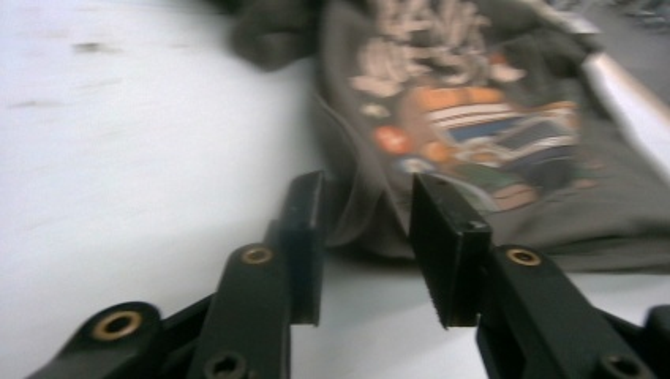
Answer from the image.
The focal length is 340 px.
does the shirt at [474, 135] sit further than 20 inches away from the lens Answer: No
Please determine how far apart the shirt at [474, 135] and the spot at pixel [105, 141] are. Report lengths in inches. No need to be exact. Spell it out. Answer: Eight inches
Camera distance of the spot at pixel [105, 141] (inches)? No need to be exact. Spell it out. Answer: Five inches
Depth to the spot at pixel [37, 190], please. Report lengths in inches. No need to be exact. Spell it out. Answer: Four inches
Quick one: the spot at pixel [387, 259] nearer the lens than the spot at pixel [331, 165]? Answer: Yes
